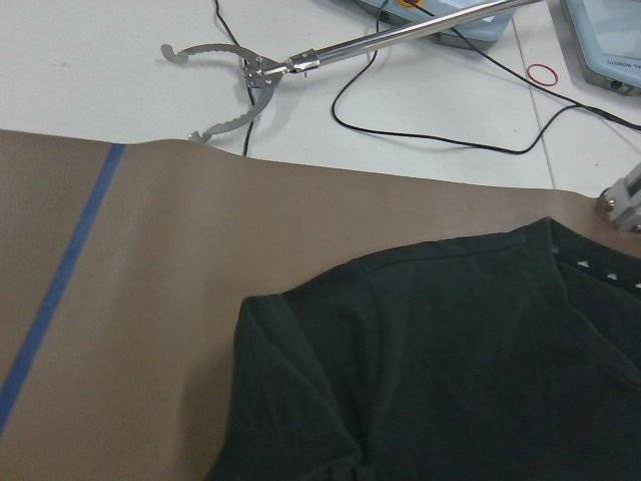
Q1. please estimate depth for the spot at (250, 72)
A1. 51.9 cm

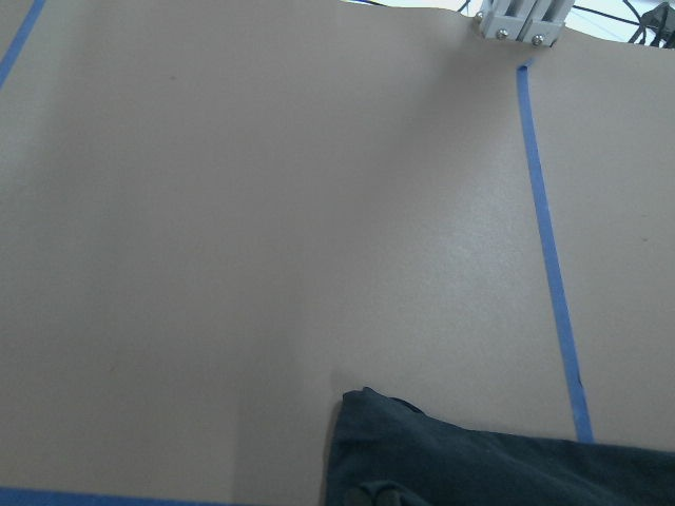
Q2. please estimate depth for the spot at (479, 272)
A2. 32.1 cm

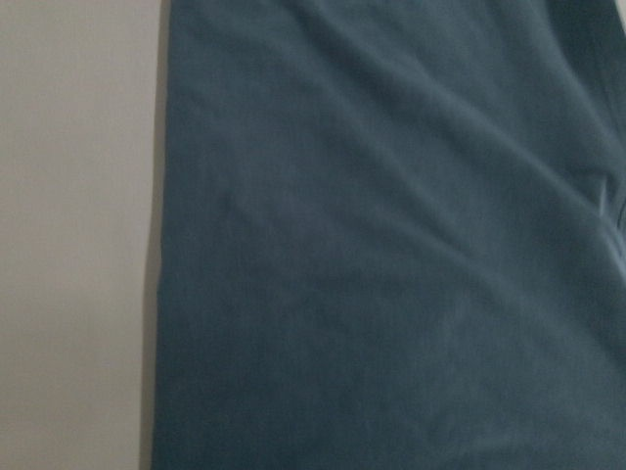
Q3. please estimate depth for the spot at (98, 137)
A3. 22.4 cm

